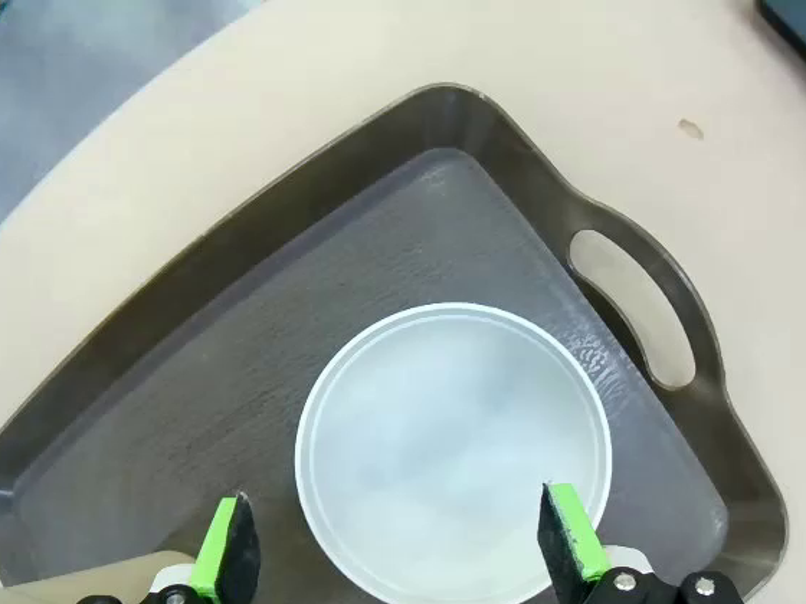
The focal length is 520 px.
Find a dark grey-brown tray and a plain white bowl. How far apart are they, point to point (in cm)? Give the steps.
Dark grey-brown tray: at (159, 433), depth ≈ 24.6 cm
Plain white bowl: at (454, 455), depth ≈ 22.5 cm
Difference in the image plane ≈ 15.2 cm
Depth difference = 24.6 − 22.5 = 2.1 cm
Distance = √(difference in the image plane² + depth difference²) = √(15.2² + 2.1²) = 15.3 cm
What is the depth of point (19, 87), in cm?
101.5
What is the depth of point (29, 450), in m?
0.25
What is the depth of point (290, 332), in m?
0.25
